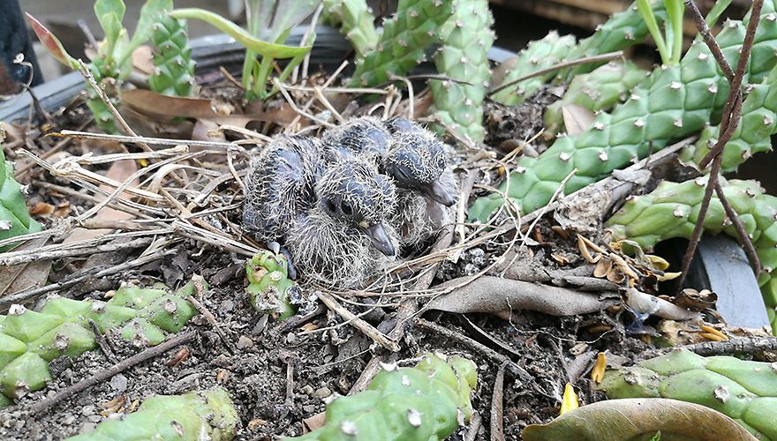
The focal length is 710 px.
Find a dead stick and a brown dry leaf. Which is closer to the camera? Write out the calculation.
Dead stick: at (111, 371), depth ≈ 18.8 cm
Brown dry leaf: at (515, 297), depth ≈ 21.7 cm
Comparison: 18.8 < 21.7
Closer: dead stick
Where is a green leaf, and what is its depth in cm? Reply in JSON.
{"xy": [241, 34], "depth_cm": 24.2}
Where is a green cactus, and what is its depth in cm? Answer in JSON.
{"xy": [594, 92], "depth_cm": 29.3}
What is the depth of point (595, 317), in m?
0.22
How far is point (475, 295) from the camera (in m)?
0.22
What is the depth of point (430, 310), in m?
0.22
